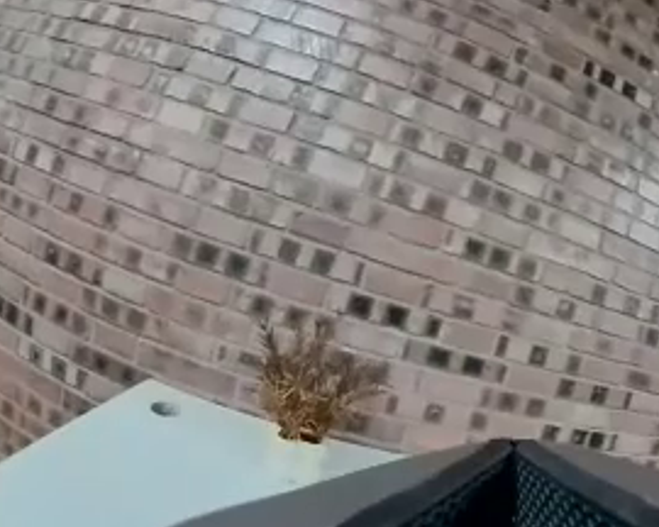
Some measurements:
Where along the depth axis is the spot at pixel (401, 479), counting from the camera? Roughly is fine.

approx. 9 cm

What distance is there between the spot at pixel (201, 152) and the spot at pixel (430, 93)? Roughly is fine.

approx. 49 cm

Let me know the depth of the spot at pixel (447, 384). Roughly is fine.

approx. 74 cm

